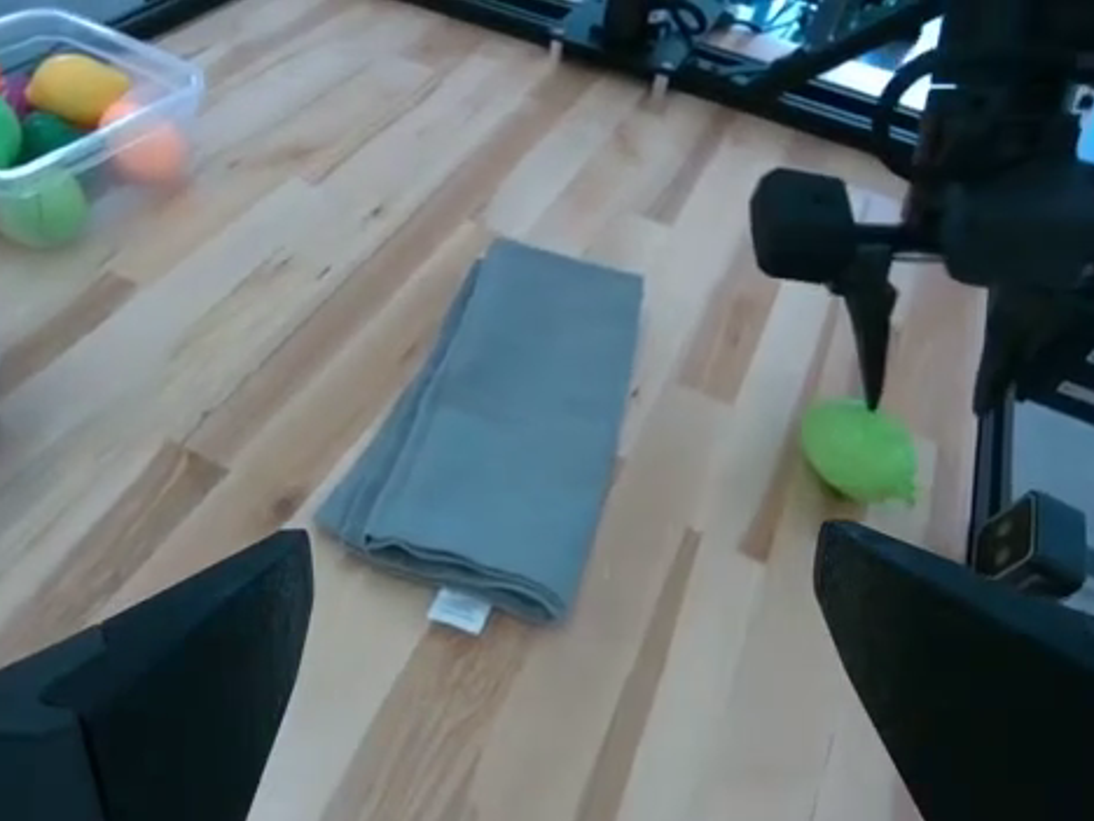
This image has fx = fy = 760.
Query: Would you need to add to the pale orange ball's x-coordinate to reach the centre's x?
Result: yes
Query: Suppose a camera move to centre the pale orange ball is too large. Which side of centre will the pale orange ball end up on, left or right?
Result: right
